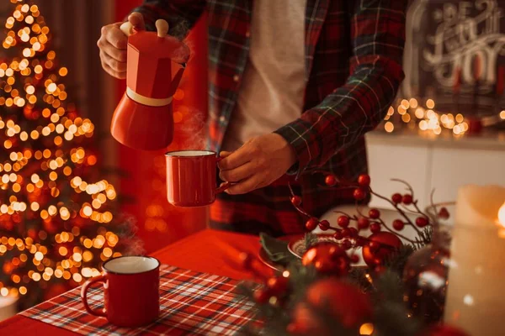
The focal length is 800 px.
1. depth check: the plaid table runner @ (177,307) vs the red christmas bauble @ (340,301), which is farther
The plaid table runner
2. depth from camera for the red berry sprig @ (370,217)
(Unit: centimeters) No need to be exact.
132 cm
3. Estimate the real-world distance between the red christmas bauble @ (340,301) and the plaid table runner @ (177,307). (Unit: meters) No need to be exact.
0.45 m
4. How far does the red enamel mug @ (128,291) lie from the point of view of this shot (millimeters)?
1175 mm
